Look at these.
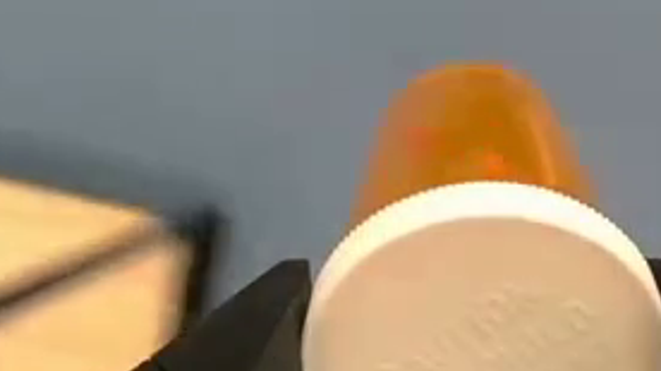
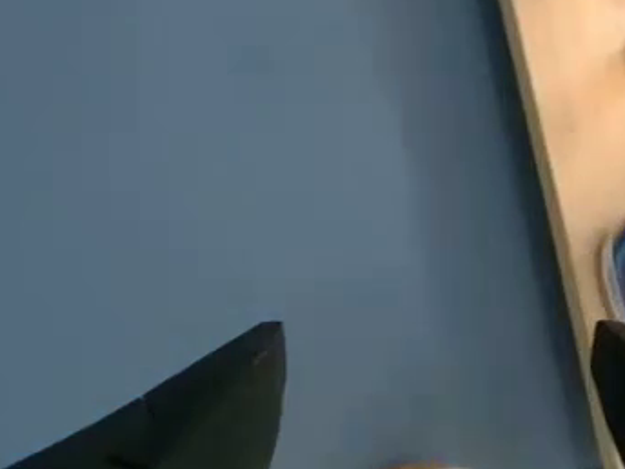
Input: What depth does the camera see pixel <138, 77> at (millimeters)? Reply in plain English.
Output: It's about 325 millimetres away.
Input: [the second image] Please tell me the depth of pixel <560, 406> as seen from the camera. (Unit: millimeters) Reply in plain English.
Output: 315 millimetres from the camera.
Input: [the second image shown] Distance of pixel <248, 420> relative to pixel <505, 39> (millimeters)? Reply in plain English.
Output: I get 343 millimetres.
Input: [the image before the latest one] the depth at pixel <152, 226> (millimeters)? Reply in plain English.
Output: Approximately 263 millimetres.
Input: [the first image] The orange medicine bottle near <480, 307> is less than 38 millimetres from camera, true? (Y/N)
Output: N
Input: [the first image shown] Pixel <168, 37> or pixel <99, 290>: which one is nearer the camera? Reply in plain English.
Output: Pixel <99, 290> is nearer the lens.
